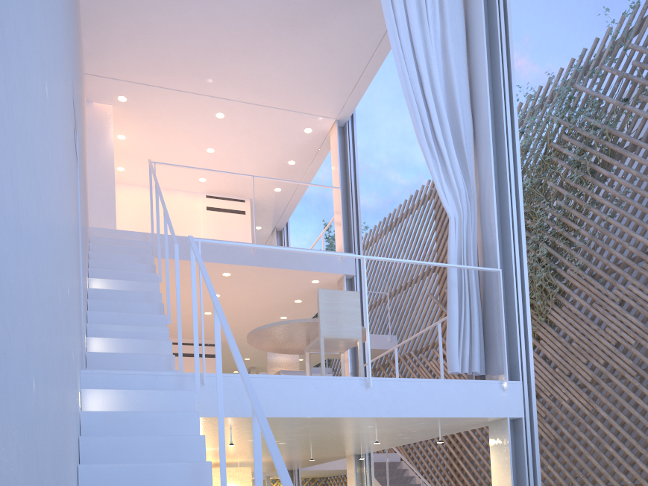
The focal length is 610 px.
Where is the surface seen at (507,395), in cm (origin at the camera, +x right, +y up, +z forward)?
(81, -64, 265)

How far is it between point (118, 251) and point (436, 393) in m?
2.32

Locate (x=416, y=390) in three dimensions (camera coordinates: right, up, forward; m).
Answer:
(0.38, -0.58, 2.51)

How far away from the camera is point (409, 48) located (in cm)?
327

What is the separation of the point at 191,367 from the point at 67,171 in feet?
14.5

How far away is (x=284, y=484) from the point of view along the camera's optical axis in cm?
101

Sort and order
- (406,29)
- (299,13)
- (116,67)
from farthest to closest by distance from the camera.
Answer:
(116,67) → (299,13) → (406,29)

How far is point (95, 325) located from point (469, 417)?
1.74m

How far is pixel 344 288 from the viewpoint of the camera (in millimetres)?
4701

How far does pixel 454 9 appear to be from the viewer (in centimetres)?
345

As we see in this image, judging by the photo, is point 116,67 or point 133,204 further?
point 133,204

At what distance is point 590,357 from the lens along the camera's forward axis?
4459mm

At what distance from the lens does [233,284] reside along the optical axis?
15.8 ft

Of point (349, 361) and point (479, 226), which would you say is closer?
point (479, 226)

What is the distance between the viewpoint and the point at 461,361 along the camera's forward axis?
110 inches

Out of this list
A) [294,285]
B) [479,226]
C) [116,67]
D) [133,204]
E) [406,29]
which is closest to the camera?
[479,226]

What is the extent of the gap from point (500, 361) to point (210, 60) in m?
2.86

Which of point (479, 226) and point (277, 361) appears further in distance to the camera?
point (277, 361)

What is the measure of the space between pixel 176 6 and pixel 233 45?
1.36 feet

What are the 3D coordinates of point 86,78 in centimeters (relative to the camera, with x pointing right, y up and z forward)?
(-155, 99, 470)

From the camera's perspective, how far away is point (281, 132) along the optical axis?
5321mm

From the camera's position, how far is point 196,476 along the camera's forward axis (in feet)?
5.52

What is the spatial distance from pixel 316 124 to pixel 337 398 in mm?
3192
